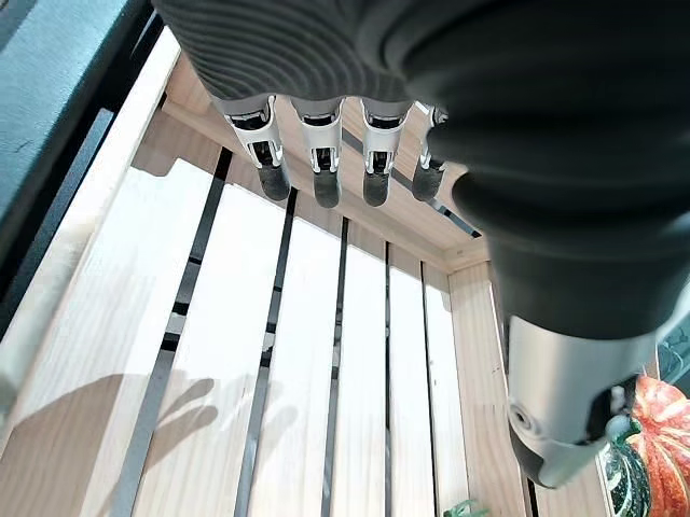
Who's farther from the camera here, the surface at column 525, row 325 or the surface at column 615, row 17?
the surface at column 525, row 325
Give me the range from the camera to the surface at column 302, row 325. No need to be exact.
approximately 33 centimeters
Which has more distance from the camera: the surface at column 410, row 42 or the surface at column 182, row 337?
the surface at column 182, row 337
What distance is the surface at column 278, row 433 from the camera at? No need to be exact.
approximately 28 centimeters
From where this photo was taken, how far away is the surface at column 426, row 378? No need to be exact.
approximately 42 centimeters
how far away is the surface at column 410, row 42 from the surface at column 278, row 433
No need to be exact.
approximately 29 centimeters
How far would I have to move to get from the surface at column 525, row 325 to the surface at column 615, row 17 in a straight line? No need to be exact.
approximately 6 centimeters
